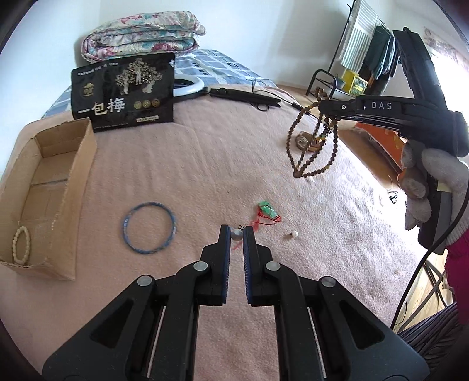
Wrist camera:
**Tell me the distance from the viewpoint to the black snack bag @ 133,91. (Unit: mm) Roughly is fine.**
The distance between the lens and the black snack bag @ 133,91 is 285 millimeters.

